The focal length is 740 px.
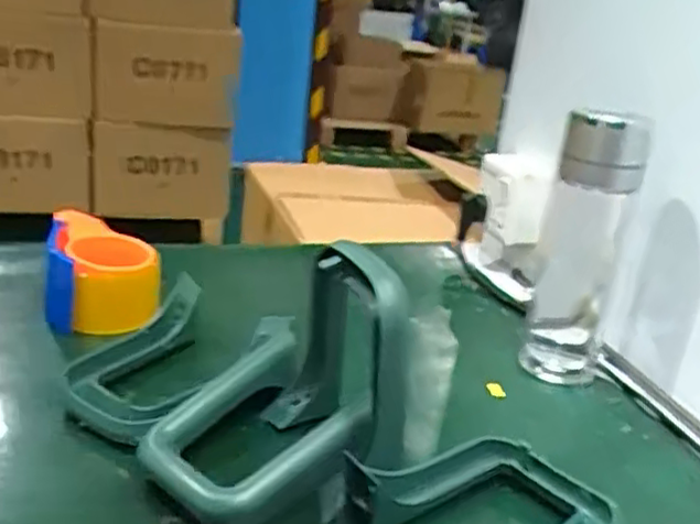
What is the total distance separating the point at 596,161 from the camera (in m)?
0.607

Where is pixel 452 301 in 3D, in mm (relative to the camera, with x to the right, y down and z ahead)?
(115, 44, 831)

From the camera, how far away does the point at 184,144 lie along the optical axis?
237.3cm

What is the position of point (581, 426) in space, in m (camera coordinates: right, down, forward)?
(0.190, 0.135, 0.611)

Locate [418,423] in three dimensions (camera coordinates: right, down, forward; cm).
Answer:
(5.2, 12.3, 56.3)

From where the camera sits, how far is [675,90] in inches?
42.83

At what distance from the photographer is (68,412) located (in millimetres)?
546

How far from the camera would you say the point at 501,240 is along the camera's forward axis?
2.980 ft

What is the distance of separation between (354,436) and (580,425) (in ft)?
0.730

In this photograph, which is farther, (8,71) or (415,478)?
(8,71)

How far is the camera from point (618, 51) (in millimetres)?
1001

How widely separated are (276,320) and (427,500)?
0.678ft

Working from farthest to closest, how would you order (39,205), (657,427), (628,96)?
(39,205) → (628,96) → (657,427)

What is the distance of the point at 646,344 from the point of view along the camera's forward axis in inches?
27.86

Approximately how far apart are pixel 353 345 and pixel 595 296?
0.931 ft

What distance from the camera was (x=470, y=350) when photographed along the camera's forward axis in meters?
0.734

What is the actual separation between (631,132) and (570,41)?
0.408 metres

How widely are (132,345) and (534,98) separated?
2.111 feet

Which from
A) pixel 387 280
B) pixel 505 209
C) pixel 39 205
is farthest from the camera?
pixel 39 205

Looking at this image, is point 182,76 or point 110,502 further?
point 182,76

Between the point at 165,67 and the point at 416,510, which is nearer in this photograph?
the point at 416,510

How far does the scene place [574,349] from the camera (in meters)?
0.692

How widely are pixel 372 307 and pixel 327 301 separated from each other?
56 millimetres
